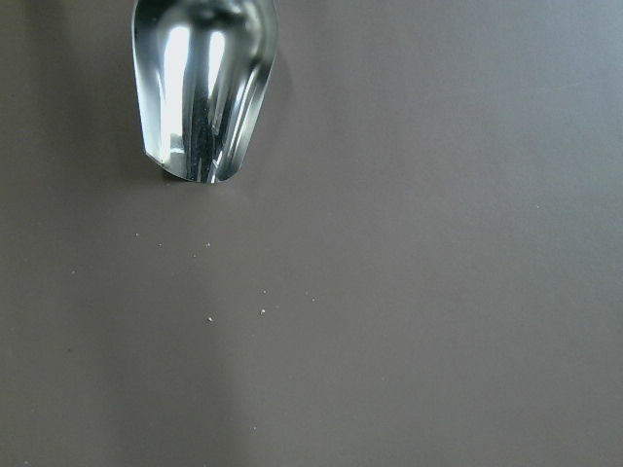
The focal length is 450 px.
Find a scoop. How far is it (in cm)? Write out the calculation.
Pixel: (204, 88)
Edges: (136, 91), (265, 91)
Size in the image = 265 - 136 = 129 px
Real size ≈ 8.7 cm
Depth = focal length × real size / size in the image = 450 × 8.7 / 129 = 30.3 cm
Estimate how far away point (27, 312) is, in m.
0.332
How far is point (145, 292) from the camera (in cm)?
33.4
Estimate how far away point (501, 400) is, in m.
0.339
